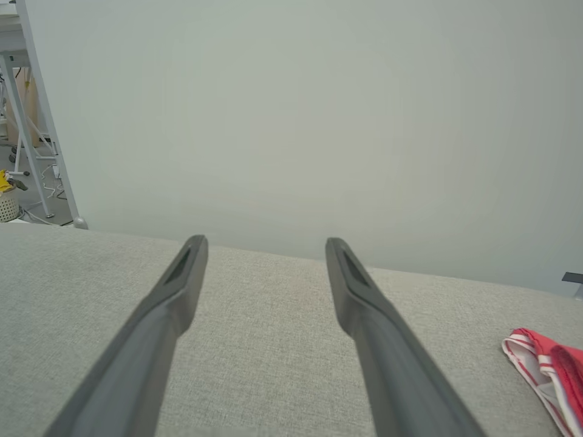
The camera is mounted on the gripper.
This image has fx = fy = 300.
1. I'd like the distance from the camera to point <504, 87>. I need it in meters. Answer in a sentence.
In this image, the depth of point <504, 87> is roughly 0.498 m.
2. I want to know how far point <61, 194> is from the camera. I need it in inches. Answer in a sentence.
The camera is separated from point <61, 194> by 65.1 in.
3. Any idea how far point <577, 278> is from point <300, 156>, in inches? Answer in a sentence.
The distance separating point <577, 278> and point <300, 156> is roughly 22.8 in.
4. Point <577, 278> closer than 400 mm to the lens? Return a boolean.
False
